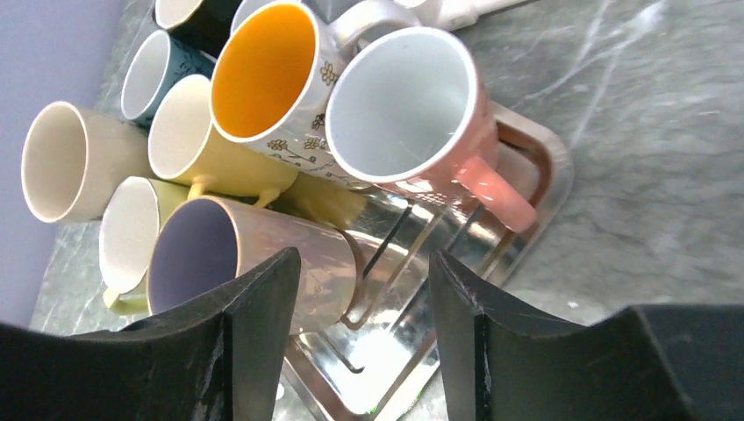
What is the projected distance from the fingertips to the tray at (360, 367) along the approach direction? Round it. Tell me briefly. 0.01m more.
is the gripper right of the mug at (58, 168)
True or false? true
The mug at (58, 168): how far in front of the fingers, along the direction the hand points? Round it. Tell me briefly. Around 0.15m to go.
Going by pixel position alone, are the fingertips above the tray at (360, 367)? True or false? True.
